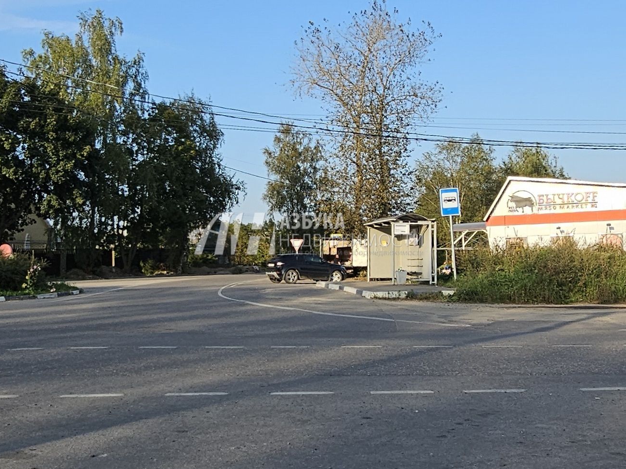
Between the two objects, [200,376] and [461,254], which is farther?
[461,254]

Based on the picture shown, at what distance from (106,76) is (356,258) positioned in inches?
914

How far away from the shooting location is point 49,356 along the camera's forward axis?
33.5 ft

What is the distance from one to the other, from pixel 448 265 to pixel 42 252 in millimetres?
29086

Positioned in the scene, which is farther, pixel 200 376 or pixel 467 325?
pixel 467 325

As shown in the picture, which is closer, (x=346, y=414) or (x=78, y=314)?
(x=346, y=414)

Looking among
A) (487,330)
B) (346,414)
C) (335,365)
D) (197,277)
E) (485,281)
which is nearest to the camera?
(346,414)

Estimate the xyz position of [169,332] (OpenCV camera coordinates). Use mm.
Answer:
(-2838, 1944, 13394)

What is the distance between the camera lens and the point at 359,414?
666cm

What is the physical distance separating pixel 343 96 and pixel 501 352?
28713 millimetres

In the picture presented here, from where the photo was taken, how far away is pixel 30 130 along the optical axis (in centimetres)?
3856

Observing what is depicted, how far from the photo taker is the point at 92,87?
46.8 metres

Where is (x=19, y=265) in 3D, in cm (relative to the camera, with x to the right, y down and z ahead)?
(-1149, 123, 2642)

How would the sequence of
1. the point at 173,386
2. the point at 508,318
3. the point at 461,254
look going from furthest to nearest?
1. the point at 461,254
2. the point at 508,318
3. the point at 173,386

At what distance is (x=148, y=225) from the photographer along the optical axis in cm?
5060

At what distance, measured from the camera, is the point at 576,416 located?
6584 millimetres

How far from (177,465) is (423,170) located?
5769 cm

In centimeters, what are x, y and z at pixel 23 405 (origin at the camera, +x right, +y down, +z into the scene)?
(-302, 179, 704)

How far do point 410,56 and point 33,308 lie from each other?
83.0 feet

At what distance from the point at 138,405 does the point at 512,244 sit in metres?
18.9

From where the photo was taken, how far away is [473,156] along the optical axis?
6177 centimetres

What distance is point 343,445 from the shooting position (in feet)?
18.5

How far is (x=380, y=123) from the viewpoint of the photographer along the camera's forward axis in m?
36.9
